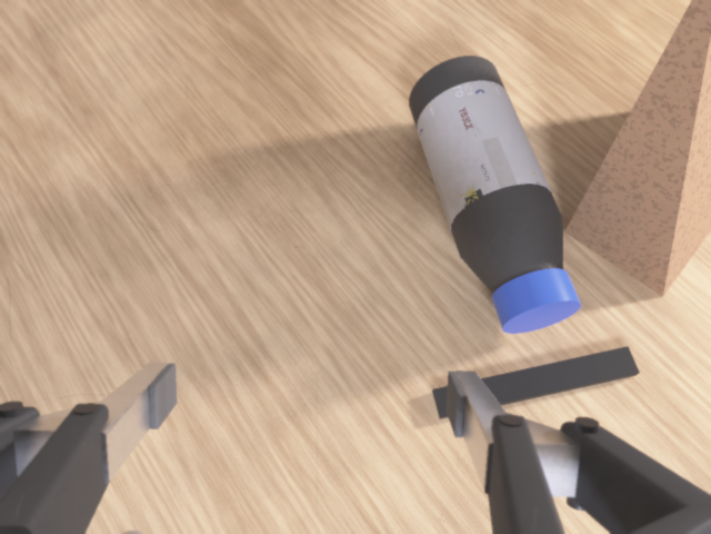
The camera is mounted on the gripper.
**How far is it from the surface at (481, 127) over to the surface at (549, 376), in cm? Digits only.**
10.2

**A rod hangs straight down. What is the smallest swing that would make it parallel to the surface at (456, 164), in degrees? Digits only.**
45

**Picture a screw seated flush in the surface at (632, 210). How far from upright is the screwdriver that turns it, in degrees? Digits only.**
90

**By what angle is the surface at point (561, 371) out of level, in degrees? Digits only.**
0

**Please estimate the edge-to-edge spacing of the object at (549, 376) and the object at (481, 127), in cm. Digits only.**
1.4

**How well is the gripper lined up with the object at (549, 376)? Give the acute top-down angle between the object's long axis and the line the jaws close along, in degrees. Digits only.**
13

